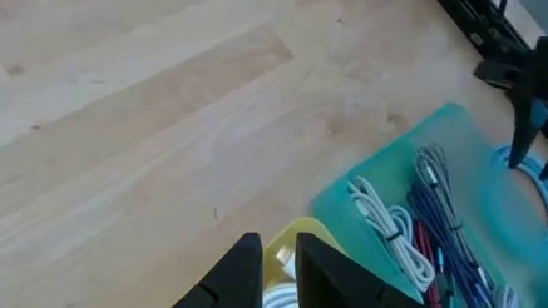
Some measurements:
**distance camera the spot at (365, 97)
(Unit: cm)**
45.9 cm.

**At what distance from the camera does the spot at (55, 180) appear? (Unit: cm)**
Roughly 28.3 cm from the viewpoint.

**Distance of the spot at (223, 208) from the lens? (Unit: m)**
0.335 m.

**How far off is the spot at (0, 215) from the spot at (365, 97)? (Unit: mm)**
approx 364 mm

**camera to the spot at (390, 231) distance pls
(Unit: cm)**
Roughly 37.5 cm from the viewpoint.

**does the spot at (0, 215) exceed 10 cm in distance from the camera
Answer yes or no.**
yes

